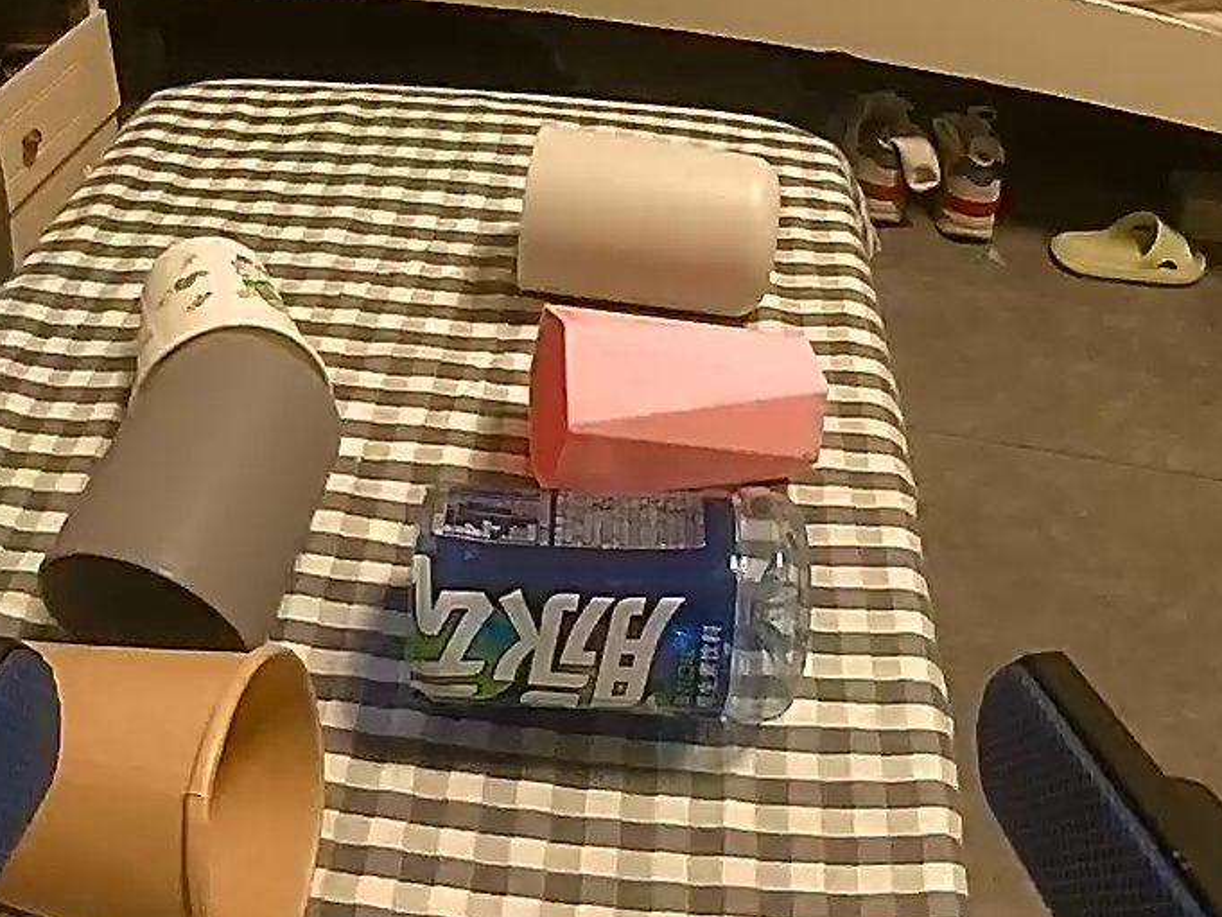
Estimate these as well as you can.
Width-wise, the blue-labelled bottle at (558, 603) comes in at 6 centimetres.
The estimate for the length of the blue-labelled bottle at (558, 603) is 11 centimetres.
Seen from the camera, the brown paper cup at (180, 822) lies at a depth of 21 centimetres.
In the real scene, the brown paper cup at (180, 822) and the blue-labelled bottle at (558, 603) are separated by 12 centimetres, point to point.
